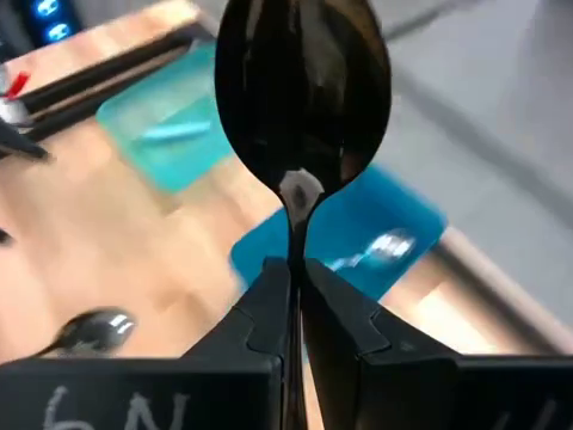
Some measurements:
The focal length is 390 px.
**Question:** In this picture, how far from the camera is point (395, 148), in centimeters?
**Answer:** Depth: 163.5 centimeters.

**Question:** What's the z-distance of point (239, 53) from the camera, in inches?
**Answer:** Maybe 3.6 inches.

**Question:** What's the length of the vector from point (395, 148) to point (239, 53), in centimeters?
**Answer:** roughly 162.9 centimeters

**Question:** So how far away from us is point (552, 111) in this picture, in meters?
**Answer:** It's roughly 1.775 meters from the lens.

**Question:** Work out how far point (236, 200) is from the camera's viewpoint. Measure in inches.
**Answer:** Around 18.2 inches.

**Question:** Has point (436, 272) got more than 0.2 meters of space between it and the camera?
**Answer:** yep

